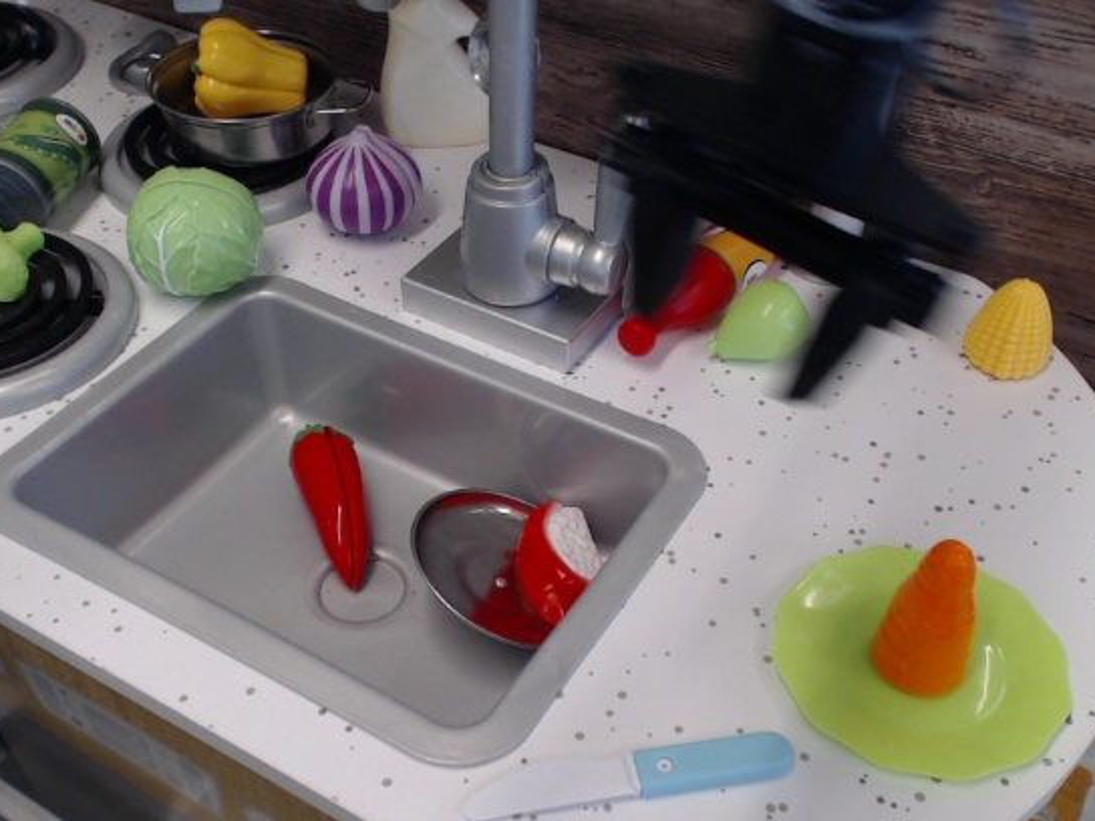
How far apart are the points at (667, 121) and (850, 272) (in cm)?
6.4
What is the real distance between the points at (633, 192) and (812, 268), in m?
0.05
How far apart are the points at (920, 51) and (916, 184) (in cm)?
3.2
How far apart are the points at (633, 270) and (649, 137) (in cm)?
3.8
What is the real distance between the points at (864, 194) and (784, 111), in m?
0.03
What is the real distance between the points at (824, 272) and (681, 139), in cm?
5.1
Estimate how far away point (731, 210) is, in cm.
32.4
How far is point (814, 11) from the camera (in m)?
0.26
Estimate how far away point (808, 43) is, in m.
0.28
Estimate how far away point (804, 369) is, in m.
0.33
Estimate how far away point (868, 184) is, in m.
0.30
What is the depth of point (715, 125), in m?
0.31
